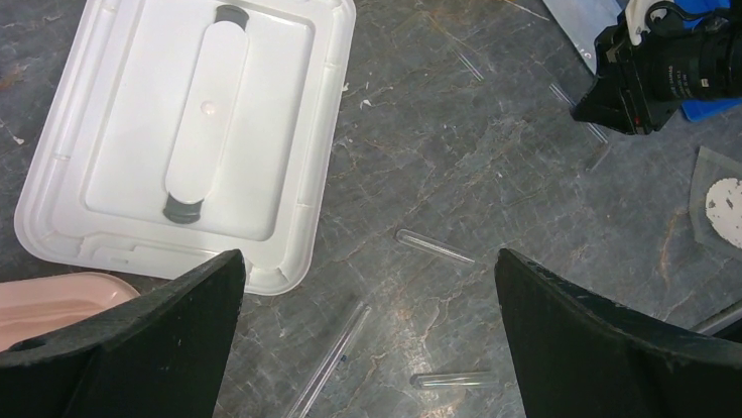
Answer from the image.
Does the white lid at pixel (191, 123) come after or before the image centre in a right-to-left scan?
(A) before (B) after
(B)
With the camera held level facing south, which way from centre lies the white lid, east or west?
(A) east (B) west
(A)
